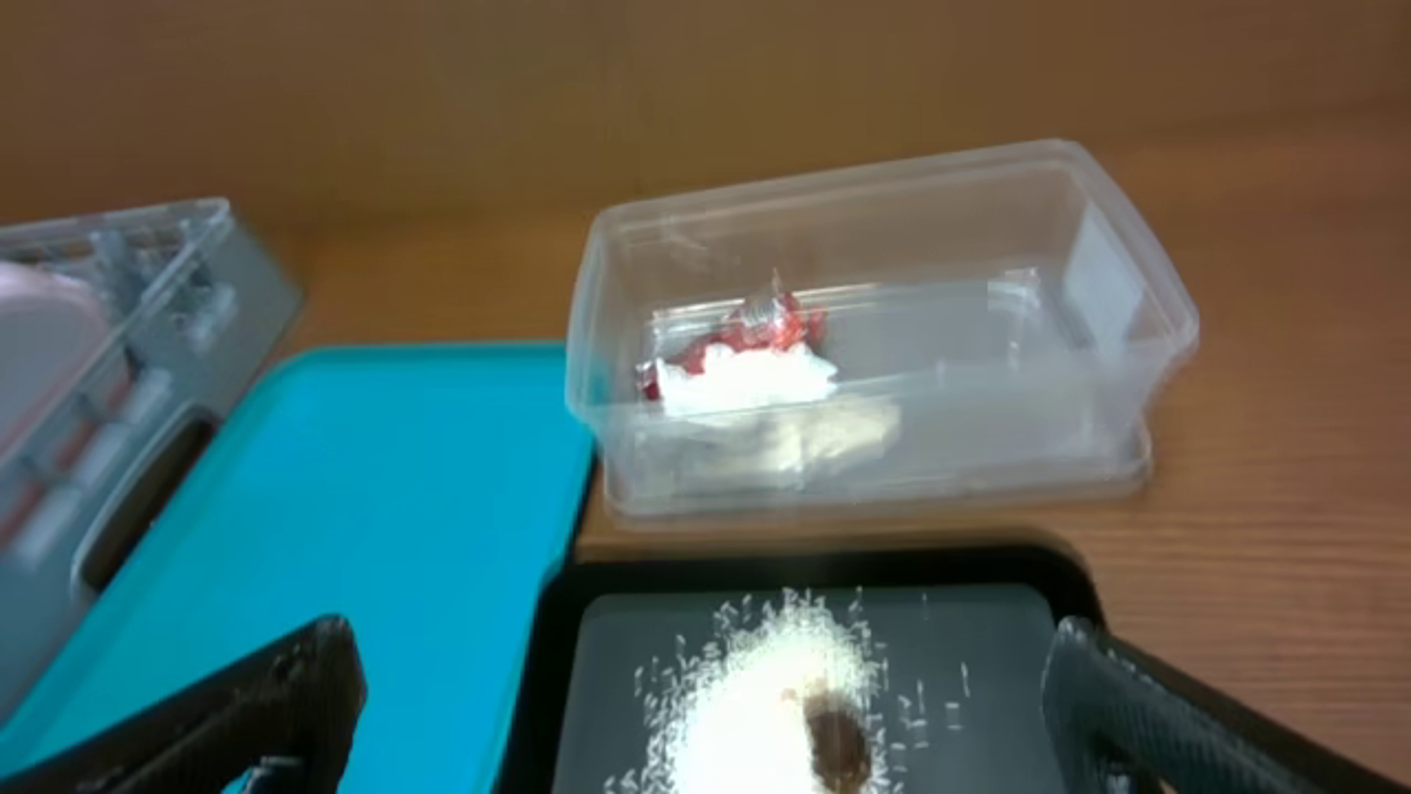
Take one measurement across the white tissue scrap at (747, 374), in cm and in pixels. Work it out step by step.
Real span: about 11.1 cm
Opposite edges: (657, 385), (832, 364)
Span in the image = sqrt((832 - 657)^2 + (385 - 364)^2) = 176 px
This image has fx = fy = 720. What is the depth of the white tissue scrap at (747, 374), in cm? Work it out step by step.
Depth = focal length * real span / span in the image = 720 * 11.1 / 176 = 45.4 cm
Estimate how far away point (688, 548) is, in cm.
42.1
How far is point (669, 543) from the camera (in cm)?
42.5
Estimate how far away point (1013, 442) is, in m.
0.397
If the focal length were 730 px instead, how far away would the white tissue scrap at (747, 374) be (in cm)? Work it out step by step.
Depth = focal length * real span / span in the image = 730 * 11.1 / 176 = 46.0 cm
